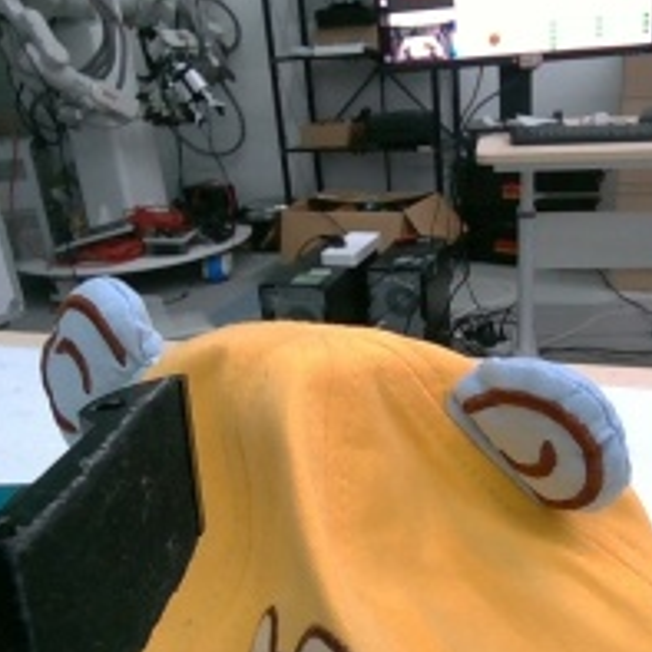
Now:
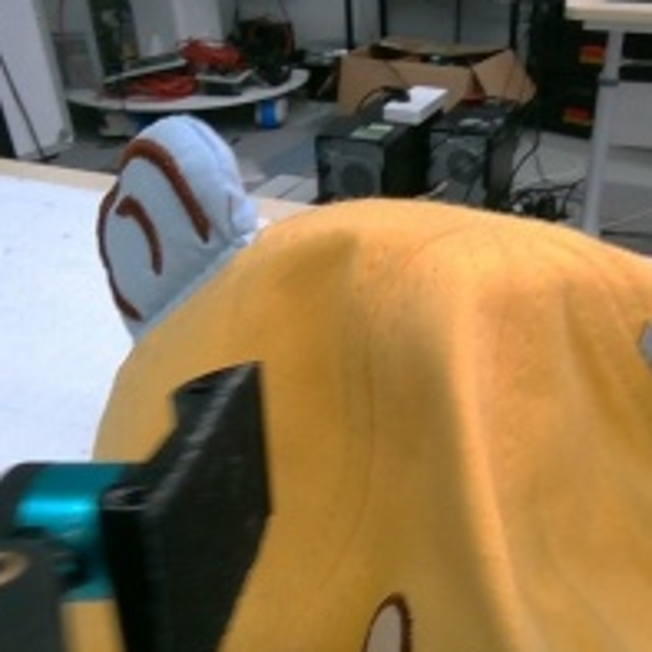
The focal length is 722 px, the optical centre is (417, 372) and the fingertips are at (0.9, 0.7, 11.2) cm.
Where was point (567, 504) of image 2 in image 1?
[400, 530]
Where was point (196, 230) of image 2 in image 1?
[116, 357]
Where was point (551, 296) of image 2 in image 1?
[364, 376]
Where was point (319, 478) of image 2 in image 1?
[220, 536]
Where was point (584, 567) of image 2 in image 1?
[418, 578]
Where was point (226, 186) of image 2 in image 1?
[136, 323]
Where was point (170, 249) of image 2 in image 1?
[97, 374]
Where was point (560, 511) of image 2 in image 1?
[394, 535]
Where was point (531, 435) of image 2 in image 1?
[360, 477]
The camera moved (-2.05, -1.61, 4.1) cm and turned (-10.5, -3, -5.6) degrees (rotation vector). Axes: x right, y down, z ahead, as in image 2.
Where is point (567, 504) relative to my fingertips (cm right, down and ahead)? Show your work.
Match in image 1: (400, 530)
Lens distortion: small
Corrected for the turn = (400, 530) rotated by (10.5, 3, 5.6) degrees = (429, 395)
Parallax in x = 429 − 567 = -138 px
Pixels from centre = 429 − 417 = 12 px
Depth = (focal length × move right − pixels from centre × move ahead) ÷ parallax = (722 × (-2.05) − 12 × 4.1) ÷ (-138) = (-1480.1 − 49.2) ÷ (-138) = -1529.3 ÷ (-138) = 11.1 cm
Right of the camera = (x − centre x) × depth ÷ focal length = (567 − 417) × 11.1 ÷ 722 = 2.3 cm
Down from the camera = (y − centre y) × depth ÷ focal length = (504 − 372) × 11.1 ÷ 722 = 2.0 cm
From the fingertips = (right, down, depth) − fingertips = (2.3, 2.0, 11.1) − (0.9, 0.7, 11.2) = (1.4, 1.3, -0.1) cm
Between the fingers? maybe
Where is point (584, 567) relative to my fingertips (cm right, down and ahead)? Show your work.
Match in image 1: (418, 578)
Lens distortion: small
Corrected for the turn = (418, 578) rotated by (10.5, 3, 5.6) degrees = (442, 442)
Parallax in x = 442 − 584 = -142 px
Pixels from centre = 442 − 417 = 25 px
Depth = (focal length × move right − pixels from centre × move ahead) ÷ parallax = (722 × (-2.05) − 25 × 4.1) ÷ (-142) = (-1480.1 − 102.5) ÷ (-142) = -1582.6 ÷ (-142) = 11.1 cm
Right of the camera = (x − centre x) × depth ÷ focal length = (584 − 417) × 11.1 ÷ 722 = 2.6 cm
Down from the camera = (y − centre y) × depth ÷ focal length = (567 − 372) × 11.1 ÷ 722 = 3.0 cm
From the fingertips = (right, down, depth) − fingertips = (2.6, 3.0, 11.1) − (0.9, 0.7, 11.2) = (1.7, 2.3, -0.1) cm
Between the fingers? no
